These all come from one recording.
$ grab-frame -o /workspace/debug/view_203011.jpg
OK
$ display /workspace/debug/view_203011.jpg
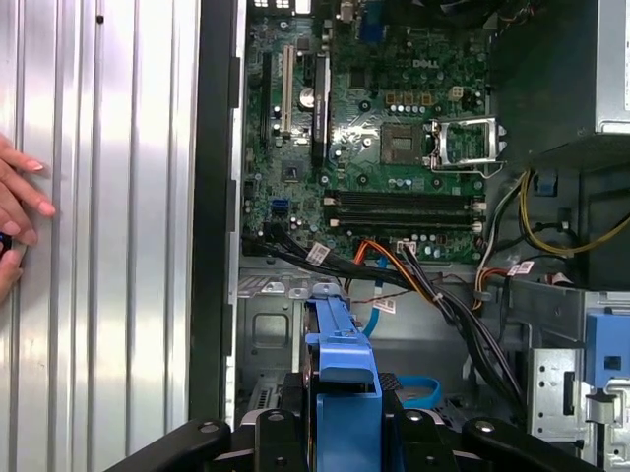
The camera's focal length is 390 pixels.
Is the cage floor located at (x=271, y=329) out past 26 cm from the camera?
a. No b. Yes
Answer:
b
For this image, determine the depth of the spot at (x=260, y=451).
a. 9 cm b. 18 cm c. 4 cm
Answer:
a
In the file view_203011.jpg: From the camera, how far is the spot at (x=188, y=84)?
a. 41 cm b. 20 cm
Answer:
a
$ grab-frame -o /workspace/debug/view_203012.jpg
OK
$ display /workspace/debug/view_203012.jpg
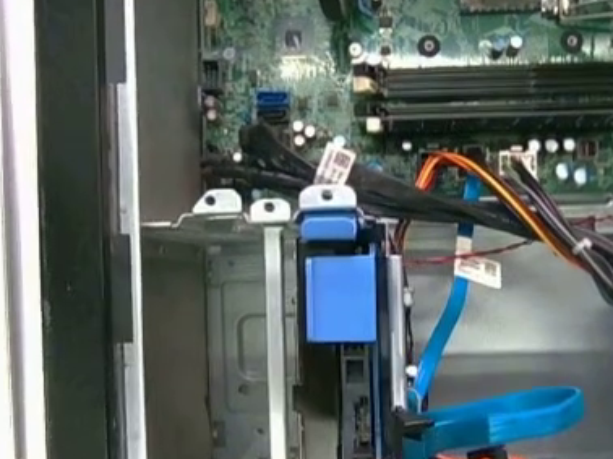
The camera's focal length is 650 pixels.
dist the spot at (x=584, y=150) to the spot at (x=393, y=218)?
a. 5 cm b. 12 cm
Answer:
b
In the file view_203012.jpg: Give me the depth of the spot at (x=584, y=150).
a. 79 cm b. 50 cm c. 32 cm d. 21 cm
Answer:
c
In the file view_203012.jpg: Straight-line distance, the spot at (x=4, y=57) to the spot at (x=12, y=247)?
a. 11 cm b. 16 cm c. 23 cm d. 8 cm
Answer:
a
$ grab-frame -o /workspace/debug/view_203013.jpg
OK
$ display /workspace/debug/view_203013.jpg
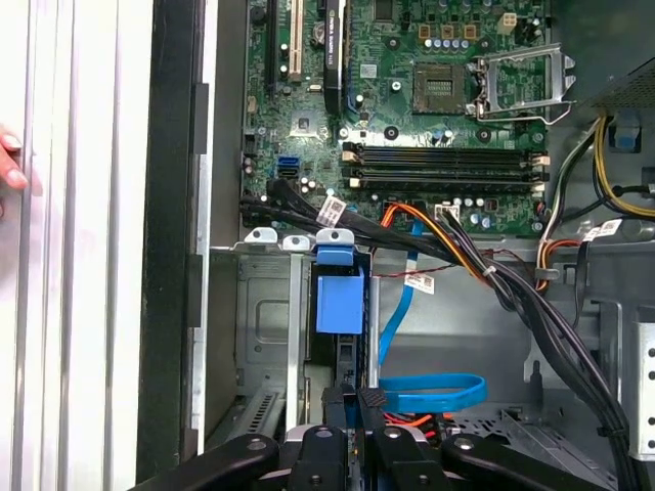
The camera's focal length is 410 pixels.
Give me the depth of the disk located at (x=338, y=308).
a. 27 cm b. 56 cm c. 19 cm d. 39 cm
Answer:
c
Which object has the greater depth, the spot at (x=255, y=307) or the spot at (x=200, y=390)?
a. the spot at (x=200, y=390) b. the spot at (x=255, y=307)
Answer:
b
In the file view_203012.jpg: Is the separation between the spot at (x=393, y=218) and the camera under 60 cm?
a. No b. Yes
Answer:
b
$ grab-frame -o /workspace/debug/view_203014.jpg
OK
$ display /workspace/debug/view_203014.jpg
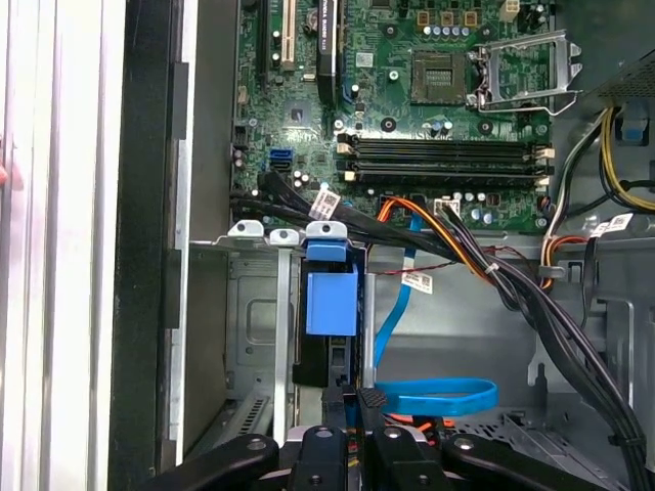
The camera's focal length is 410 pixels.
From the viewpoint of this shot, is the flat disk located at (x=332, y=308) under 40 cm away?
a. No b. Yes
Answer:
b
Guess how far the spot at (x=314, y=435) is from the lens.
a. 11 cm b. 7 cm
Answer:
a
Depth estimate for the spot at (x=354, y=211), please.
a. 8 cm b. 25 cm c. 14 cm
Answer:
b
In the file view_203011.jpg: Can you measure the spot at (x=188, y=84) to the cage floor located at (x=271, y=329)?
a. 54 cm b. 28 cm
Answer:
b
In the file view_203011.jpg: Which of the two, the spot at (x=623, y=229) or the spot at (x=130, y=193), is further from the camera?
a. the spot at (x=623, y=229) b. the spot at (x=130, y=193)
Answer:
b
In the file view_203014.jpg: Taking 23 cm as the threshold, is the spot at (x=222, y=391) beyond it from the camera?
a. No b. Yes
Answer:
b
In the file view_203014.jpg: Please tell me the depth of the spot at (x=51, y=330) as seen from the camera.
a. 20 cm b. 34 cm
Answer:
b
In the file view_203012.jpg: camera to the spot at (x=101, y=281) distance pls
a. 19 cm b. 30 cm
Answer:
a
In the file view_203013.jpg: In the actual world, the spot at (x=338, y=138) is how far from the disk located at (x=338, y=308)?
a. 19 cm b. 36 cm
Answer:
a
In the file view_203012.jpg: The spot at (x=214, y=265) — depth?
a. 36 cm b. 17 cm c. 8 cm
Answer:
a
